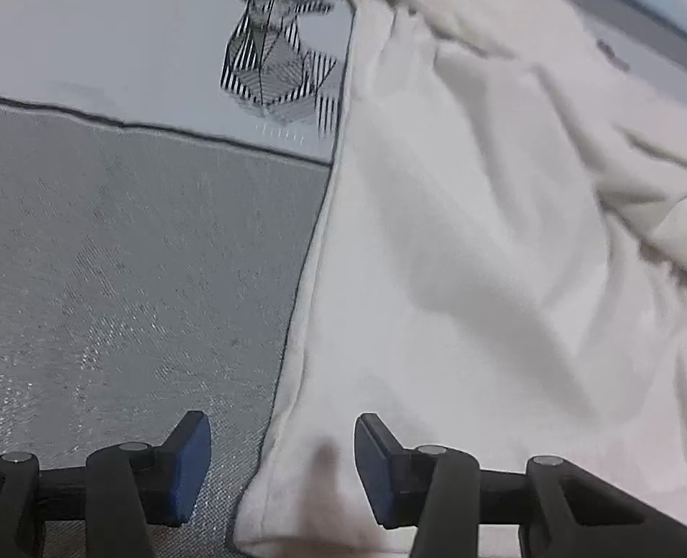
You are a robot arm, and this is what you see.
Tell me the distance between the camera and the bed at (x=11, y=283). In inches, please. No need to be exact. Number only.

7

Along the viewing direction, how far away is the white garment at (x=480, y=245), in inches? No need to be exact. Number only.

11

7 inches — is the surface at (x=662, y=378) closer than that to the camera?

No.

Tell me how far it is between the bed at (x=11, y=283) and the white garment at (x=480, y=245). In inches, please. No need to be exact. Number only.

9

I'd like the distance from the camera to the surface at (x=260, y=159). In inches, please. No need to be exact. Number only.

10

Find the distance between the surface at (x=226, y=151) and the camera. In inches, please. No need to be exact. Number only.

10

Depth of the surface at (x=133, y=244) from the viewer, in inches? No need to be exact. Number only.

8

